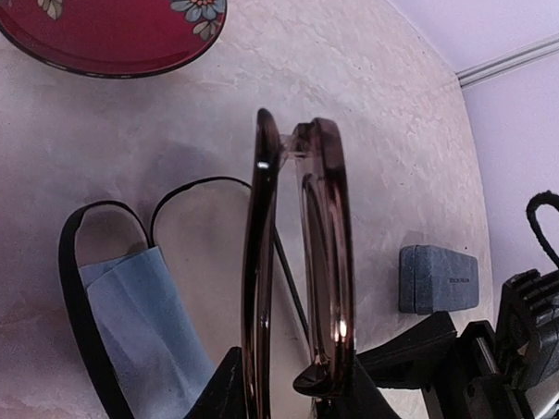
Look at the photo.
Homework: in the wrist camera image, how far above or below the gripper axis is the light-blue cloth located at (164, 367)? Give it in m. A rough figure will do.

down 0.04 meters

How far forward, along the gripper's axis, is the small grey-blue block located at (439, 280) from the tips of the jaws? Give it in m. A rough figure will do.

0.15 meters

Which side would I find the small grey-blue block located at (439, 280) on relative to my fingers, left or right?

right

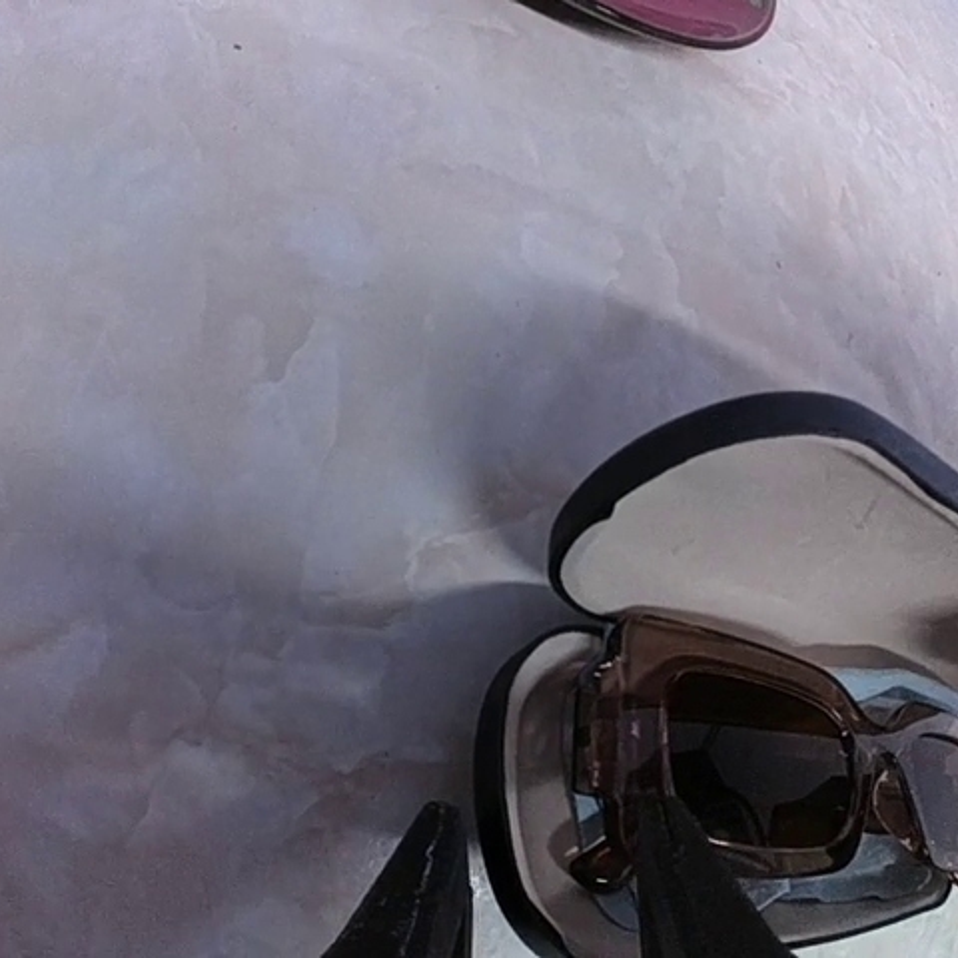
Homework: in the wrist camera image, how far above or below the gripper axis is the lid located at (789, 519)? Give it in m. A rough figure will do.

up 0.03 meters

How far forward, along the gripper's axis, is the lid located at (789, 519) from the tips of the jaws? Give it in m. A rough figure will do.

0.03 meters

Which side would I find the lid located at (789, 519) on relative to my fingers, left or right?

right

